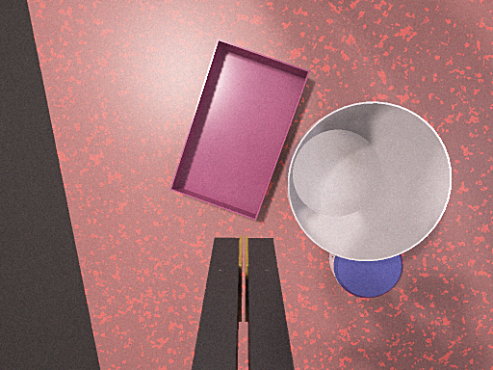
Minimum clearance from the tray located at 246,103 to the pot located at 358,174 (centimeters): 1.4
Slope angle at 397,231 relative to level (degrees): 87
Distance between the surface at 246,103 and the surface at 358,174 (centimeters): 17.2
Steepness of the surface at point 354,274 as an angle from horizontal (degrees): 0
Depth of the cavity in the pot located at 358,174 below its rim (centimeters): 11.6
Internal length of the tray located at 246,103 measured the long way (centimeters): 18.8
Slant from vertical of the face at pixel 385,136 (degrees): 11
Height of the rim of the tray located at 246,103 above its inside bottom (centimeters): 2.6
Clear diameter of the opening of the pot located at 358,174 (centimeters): 14.2
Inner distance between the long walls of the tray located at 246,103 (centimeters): 11.2
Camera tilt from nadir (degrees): 7
